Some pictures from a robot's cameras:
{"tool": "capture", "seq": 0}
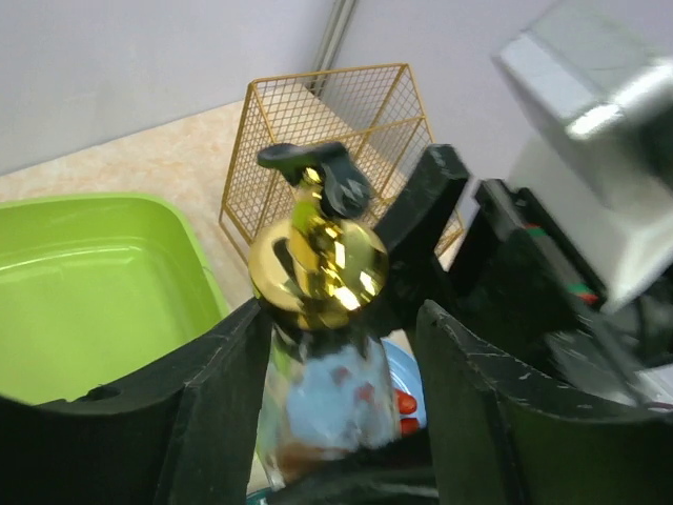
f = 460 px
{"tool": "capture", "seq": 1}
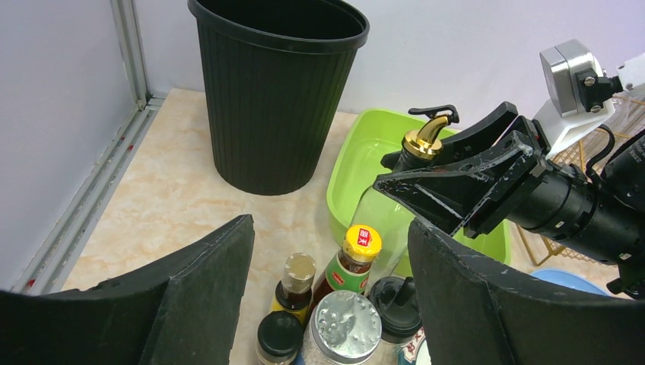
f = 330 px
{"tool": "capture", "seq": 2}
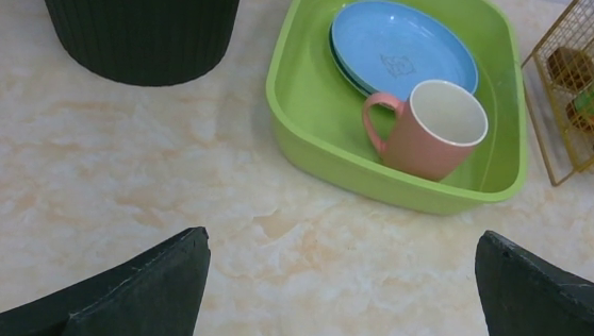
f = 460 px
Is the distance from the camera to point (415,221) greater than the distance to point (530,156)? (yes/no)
No
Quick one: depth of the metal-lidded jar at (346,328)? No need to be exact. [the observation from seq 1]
10 inches
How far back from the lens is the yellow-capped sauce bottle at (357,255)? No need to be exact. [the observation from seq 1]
11 inches
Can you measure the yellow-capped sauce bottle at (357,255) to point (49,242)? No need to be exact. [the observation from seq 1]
18 inches
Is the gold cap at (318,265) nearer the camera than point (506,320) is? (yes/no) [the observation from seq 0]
Yes
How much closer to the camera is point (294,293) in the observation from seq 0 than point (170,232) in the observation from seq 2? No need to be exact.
12 inches
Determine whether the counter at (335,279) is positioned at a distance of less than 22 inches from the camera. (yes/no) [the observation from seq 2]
Yes
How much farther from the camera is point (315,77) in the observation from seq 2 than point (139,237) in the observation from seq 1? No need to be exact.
5 inches
